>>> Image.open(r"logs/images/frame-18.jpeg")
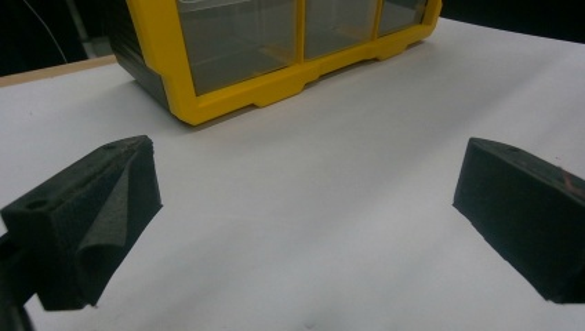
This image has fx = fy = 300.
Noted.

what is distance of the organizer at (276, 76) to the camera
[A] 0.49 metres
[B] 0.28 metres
[B]

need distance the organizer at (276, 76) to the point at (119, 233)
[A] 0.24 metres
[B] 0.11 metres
[A]

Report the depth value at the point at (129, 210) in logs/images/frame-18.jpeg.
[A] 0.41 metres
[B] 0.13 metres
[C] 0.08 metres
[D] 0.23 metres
[C]

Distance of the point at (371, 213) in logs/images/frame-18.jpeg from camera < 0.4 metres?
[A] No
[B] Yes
[B]

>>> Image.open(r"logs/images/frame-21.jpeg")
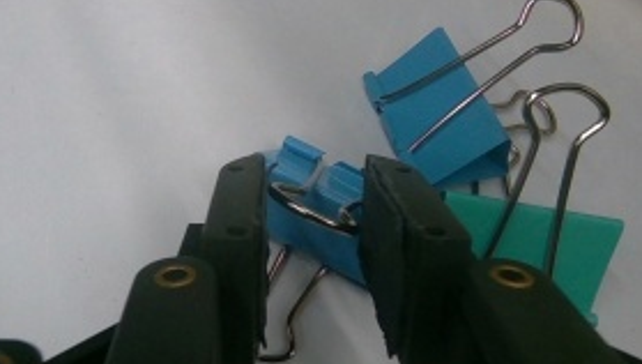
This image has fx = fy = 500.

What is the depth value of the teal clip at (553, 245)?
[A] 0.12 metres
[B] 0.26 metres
[A]

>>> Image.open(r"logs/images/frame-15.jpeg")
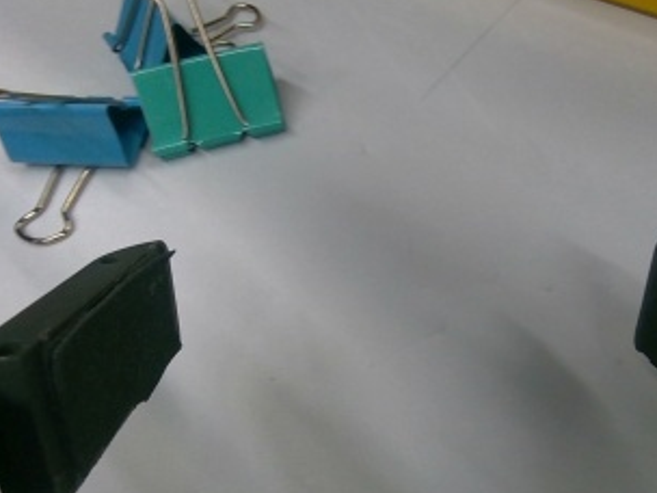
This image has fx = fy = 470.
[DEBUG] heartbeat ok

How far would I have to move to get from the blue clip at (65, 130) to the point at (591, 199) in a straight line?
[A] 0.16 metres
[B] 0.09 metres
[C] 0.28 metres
[A]

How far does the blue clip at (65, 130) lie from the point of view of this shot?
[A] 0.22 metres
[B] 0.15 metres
[B]

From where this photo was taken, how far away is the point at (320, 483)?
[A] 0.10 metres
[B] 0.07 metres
[A]

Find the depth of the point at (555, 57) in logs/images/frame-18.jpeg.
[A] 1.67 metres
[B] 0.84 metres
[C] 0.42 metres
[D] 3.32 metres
[C]

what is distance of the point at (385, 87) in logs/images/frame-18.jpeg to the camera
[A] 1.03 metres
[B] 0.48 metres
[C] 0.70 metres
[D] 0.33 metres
[D]

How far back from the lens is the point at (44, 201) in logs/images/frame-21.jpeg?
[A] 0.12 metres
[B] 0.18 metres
[A]

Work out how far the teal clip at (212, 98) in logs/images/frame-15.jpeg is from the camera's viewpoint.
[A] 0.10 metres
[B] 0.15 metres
[B]

